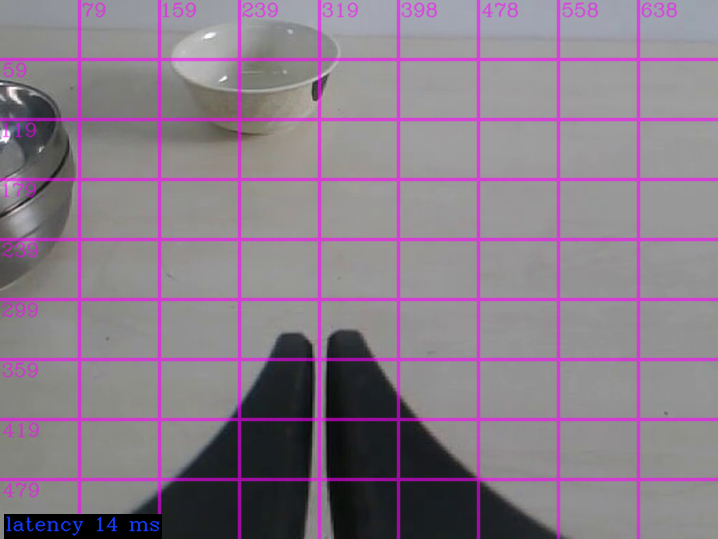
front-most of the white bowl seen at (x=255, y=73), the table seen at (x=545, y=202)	the table
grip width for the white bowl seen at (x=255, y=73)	10.6 centimetres
